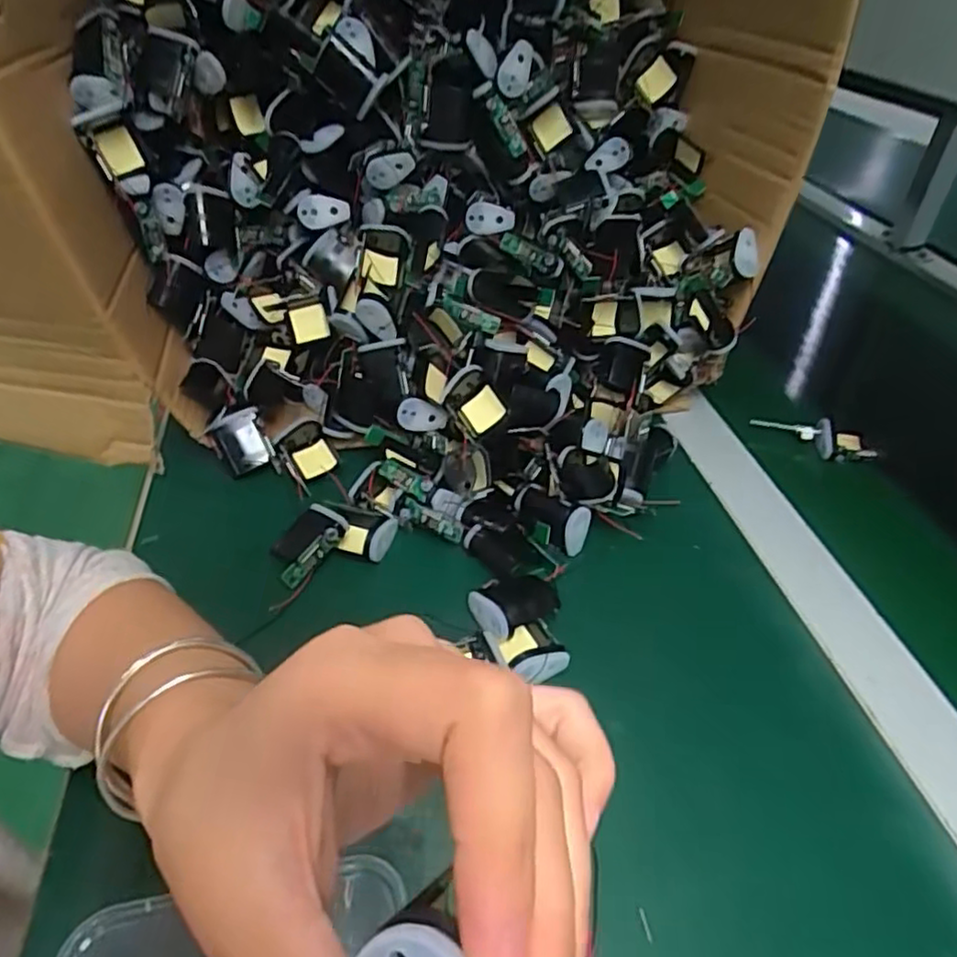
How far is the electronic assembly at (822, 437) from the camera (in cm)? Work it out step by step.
Opposite edges: (749, 422), (879, 458)
True span ≈ 10.9 cm
Apparent span = √((879 − 749)² + (458 − 422)²) = 135 px
Focal length ≈ 680 px
Distance from the camera = focal length × true span ÷ apparent span = 680 × 10.9 ÷ 135 = 54.9 cm
